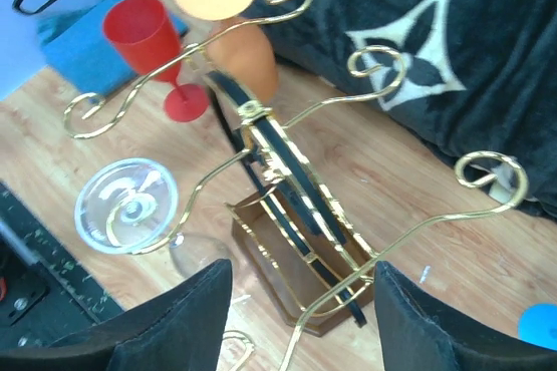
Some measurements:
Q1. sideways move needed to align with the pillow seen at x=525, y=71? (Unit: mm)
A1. right by 195mm

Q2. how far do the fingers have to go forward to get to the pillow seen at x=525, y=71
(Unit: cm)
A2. 25.0cm

